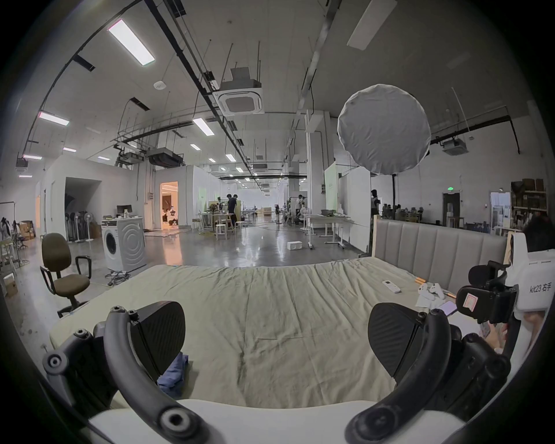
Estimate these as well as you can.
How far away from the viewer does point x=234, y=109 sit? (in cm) 310 cm
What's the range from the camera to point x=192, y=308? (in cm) 64 cm
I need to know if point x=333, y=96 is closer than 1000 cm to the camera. yes
